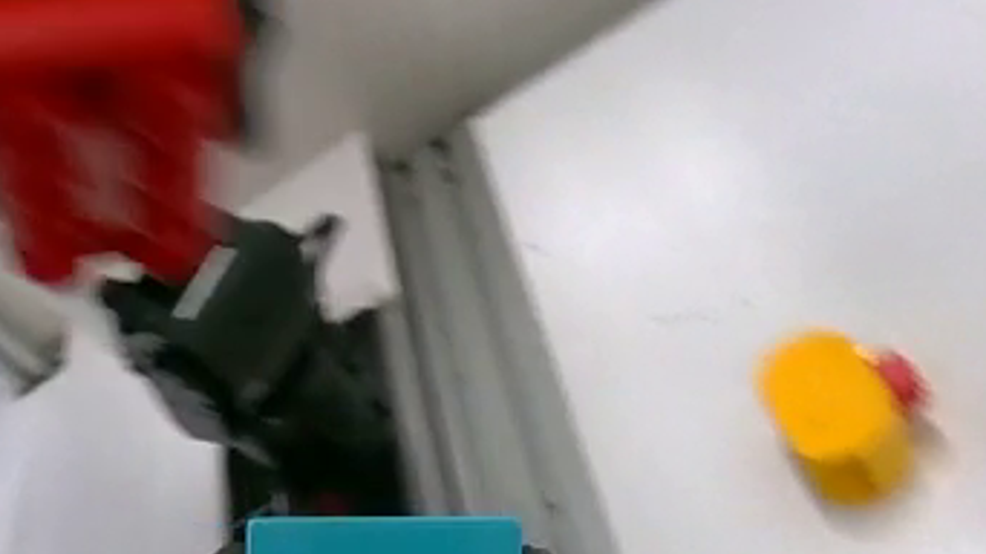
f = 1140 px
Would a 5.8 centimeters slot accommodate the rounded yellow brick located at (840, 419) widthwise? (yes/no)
yes

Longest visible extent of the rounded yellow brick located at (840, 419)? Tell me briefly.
close to 6.7 centimeters

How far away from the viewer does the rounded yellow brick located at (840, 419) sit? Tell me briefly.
About 39.5 centimeters.

